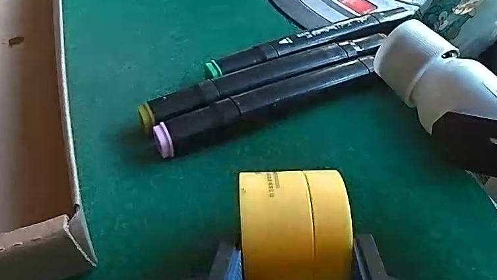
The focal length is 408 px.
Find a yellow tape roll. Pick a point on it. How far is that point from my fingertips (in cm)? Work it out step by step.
Where the fingertips would meet: at (294, 258), depth: about 13.1 cm
Yellow tape roll: at (294, 228), depth: about 11.2 cm
Forward = object depth - fingertip depth = 11.2 - 13.1 = -1.9 cm
Right of the fingertips: about 0.0 cm
Down from the fingertips: about -1.4 cm
Distance = sqrt(forward^2 + right^2 + down^2) = sqrt((-1.9)^2 + 0.0^2 + (-1.4)^2) = 2.4 cm
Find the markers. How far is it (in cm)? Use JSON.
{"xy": [268, 90], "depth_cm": 18.4}
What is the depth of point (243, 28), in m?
0.237
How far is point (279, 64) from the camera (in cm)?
19.5
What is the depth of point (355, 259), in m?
0.107
